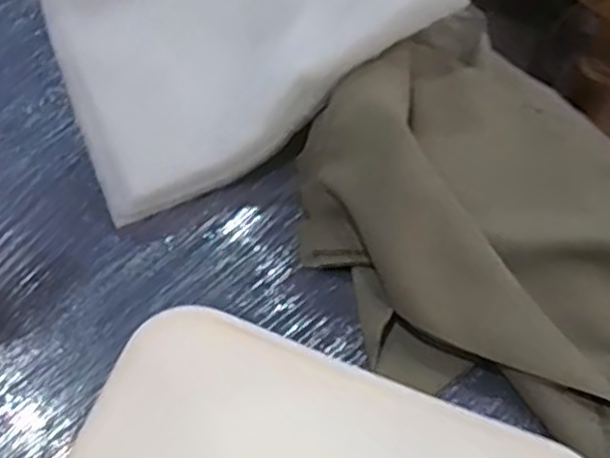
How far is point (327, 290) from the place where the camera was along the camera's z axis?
81.3 cm

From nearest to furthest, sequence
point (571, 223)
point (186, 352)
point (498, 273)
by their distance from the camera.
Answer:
point (186, 352) → point (498, 273) → point (571, 223)

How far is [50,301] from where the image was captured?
0.765 m

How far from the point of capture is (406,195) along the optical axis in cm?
77.7

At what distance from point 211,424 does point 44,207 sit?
363 mm

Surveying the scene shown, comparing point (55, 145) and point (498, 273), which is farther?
point (55, 145)

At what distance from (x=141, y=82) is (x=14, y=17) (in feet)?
0.851

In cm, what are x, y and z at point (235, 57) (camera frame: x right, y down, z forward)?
(-8.6, -21.1, 84.6)

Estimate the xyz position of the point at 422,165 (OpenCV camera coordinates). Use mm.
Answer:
(127, -69, 777)

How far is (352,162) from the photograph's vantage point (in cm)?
79.6

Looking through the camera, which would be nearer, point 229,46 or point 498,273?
point 498,273

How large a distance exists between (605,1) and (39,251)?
886 mm

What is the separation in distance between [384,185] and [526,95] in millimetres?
296

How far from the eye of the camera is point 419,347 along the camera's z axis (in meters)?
0.780

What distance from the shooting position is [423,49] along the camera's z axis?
0.972 meters

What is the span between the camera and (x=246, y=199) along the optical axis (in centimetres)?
85.7

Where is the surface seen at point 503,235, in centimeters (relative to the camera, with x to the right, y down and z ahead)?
(23.5, 0.7, 86.4)

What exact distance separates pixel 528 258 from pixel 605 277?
8.4cm

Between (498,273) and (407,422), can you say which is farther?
(498,273)

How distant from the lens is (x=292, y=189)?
0.871 m

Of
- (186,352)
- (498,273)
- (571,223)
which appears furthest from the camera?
(571,223)

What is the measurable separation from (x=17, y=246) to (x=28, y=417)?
20.5 centimetres

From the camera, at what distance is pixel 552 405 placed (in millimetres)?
750
